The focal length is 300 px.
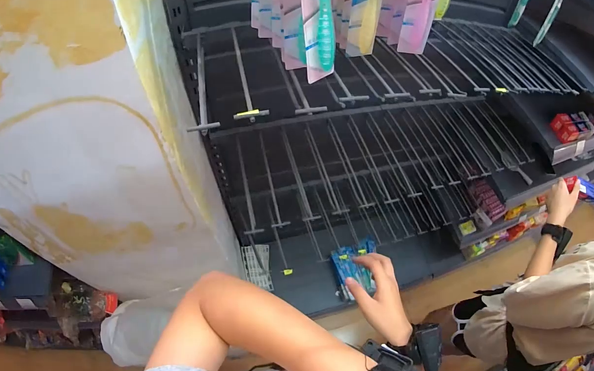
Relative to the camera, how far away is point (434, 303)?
140.0 centimetres

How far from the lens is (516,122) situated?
75.1 centimetres

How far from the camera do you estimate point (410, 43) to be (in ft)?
1.17

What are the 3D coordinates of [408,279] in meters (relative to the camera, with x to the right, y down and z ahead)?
(0.626, 0.528, 1.557)

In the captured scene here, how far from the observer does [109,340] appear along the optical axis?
0.72 meters

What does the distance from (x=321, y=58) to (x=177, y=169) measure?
29.3cm

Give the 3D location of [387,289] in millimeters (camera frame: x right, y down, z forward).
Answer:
(128, 146, 394)

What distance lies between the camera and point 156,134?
1.240ft

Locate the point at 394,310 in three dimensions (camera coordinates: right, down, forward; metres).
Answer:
(0.135, 0.173, 0.377)

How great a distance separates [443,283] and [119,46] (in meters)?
1.66

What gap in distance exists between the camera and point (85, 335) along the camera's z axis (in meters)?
1.02

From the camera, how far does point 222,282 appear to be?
0.28 meters

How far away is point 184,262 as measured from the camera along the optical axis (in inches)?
29.80

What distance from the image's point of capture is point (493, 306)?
63.7cm

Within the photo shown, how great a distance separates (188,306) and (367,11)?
1.190 ft
